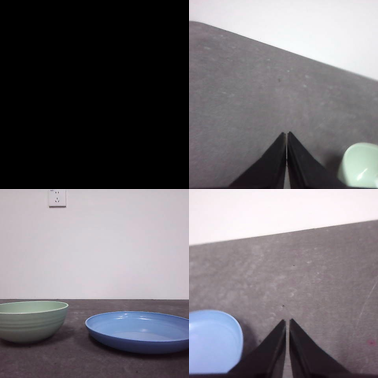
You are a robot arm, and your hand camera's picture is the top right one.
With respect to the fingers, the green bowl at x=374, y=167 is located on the right.
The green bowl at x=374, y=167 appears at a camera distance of 286 mm.
